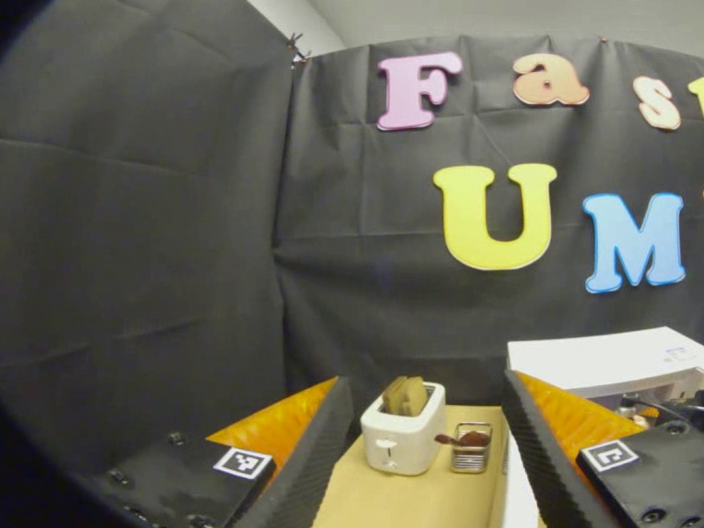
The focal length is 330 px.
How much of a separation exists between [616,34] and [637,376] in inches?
104.98

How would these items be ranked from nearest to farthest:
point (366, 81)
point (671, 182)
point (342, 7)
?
point (671, 182) → point (366, 81) → point (342, 7)

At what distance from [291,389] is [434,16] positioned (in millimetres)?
2779

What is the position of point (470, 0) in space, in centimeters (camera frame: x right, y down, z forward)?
(69.1, -210.2, 138.2)

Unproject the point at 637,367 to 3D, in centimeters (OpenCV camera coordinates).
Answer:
(47.4, 22.9, 36.1)

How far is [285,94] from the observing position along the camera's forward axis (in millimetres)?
1005

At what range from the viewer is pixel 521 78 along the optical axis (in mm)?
757

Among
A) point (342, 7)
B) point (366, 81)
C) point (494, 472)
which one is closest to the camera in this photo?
point (494, 472)

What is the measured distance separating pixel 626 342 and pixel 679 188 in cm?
63.2

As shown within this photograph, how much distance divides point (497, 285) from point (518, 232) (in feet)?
0.601

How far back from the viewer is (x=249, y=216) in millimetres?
903

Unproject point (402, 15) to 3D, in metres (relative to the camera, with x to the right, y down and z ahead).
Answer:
(0.250, -2.146, 1.721)

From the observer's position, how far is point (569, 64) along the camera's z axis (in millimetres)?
682

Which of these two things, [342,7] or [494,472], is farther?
[342,7]

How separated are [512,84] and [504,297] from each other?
2.544 feet

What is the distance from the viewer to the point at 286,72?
0.990 metres

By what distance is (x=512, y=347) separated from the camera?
65.6 cm

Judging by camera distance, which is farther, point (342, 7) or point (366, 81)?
point (342, 7)

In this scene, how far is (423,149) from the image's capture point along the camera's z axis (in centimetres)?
88.6

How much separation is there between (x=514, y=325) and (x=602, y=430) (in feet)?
2.612

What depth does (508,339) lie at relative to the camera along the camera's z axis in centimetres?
77.7

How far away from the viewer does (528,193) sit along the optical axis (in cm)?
76.1

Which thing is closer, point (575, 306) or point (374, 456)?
point (374, 456)
